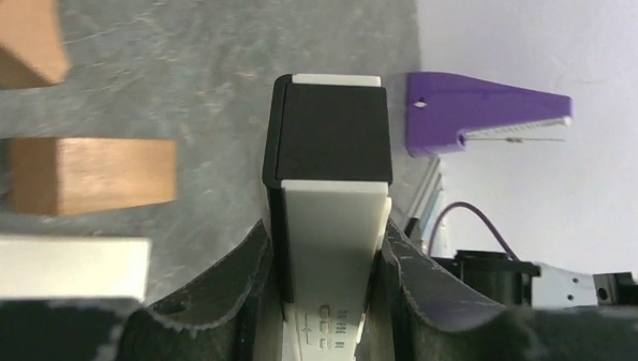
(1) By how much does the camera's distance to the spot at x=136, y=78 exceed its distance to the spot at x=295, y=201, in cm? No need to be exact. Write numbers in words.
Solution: eleven centimetres
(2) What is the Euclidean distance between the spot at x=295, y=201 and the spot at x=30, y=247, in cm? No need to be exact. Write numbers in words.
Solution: twelve centimetres
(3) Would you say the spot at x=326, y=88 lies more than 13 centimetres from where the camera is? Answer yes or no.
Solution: no
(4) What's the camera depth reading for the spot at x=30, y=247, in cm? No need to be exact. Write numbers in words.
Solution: sixteen centimetres
